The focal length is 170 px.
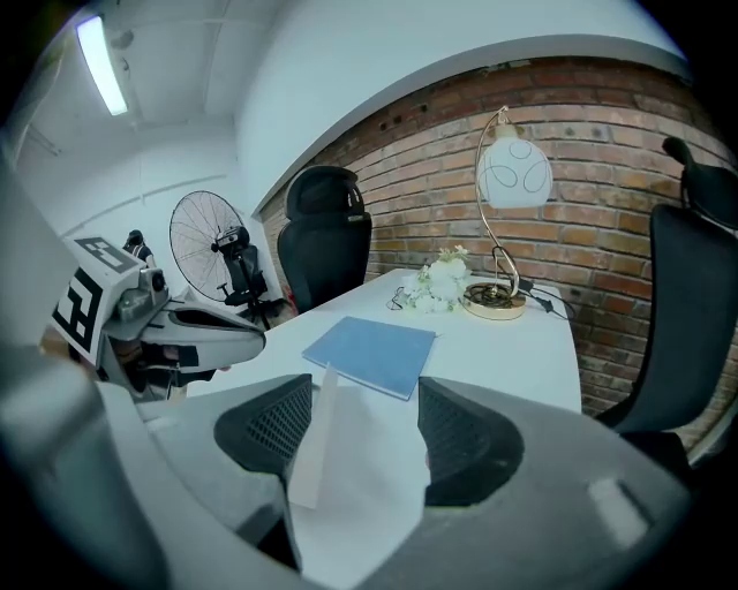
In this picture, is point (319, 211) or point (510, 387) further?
point (319, 211)

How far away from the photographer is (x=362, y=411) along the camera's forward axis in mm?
204

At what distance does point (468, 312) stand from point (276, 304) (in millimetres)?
2835

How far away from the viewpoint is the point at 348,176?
0.529m

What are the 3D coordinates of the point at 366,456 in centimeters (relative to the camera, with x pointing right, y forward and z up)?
(0.0, 14.9, -17.6)

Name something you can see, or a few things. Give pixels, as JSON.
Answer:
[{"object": "lid", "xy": [309, 444]}]

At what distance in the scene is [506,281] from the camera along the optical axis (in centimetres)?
45.0

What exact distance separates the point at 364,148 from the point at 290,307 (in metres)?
2.415

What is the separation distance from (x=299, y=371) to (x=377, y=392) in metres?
0.148

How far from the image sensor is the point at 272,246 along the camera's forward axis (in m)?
2.185

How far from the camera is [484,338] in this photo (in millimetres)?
282

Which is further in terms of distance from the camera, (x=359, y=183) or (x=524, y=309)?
(x=359, y=183)

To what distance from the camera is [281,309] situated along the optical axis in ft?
8.463

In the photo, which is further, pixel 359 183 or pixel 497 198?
pixel 359 183

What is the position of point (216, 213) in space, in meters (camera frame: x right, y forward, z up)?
(-2.064, 1.867, 1.100)

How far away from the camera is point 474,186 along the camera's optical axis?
47.1 centimetres

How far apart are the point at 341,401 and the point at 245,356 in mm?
147

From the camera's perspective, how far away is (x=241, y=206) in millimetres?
2073
